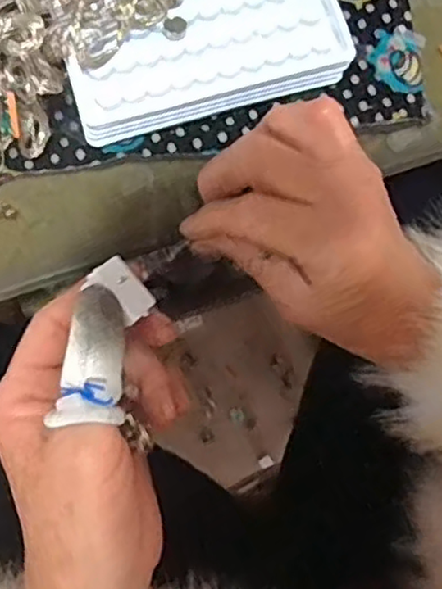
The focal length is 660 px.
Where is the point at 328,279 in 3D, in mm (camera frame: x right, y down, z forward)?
(42, -6, 268)

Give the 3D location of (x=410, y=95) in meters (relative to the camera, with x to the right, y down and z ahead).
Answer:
(0.095, -0.101, 0.333)

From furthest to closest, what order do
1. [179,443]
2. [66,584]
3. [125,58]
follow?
[179,443] → [125,58] → [66,584]

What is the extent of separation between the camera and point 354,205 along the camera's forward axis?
0.871 ft

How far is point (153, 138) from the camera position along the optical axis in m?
0.32

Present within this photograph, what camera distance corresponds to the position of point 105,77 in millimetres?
294

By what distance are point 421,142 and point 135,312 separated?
0.17m

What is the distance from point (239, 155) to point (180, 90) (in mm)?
50

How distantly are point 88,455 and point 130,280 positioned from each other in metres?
0.07

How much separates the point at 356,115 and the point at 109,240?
0.453 feet

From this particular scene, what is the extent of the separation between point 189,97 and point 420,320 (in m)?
0.14

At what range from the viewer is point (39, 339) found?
0.28 metres

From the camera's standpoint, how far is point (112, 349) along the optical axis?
261 millimetres

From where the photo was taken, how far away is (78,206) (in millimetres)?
312

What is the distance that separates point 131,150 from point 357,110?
115 millimetres

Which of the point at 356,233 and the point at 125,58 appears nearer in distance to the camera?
the point at 356,233

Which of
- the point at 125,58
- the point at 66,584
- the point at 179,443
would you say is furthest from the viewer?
the point at 179,443

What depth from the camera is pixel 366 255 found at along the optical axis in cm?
26.5

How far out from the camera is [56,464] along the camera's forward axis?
0.24 m

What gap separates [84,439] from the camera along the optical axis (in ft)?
0.80

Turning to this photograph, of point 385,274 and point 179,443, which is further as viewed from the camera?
point 179,443

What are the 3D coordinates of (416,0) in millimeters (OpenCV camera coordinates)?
(104, -157, 347)

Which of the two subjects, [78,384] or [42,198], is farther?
[42,198]
